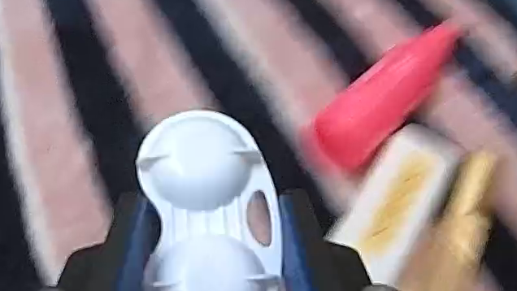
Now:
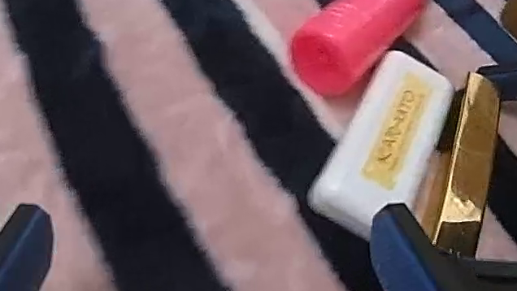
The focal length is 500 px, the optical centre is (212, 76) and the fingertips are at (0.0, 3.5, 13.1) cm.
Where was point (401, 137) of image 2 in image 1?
[397, 213]
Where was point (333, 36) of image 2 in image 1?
[348, 119]
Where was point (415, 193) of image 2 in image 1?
[405, 262]
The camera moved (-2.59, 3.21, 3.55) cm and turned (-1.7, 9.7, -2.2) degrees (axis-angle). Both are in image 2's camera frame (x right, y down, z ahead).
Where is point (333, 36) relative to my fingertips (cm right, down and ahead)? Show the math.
In image 1: (348, 119)
Lens distortion: small
With the camera's turn undone = (348, 119) rotated by (1.7, -9.7, 2.2) degrees = (259, 106)
Disparity in x = 259 - 333 = -74 px
Pixels from centre = 259 - 212 = 47 px
Depth = (focal length * move right - pixels from centre * move ahead) / disparity = (500 * (-2.59) - 47 * 3.55) / (-74) = (-1295 - 166.85) / (-74) = -1461.85 / (-74) = 19.8 cm
Right of the camera ~ 5.0 cm
Down from the camera ~ -1.6 cm
Offset = (right, down, depth) - fingertips = (5.0, -1.6, 19.8) - (0.0, 3.5, 13.1) = (5.0, -5.1, 6.7) cm
Between the fingers? no
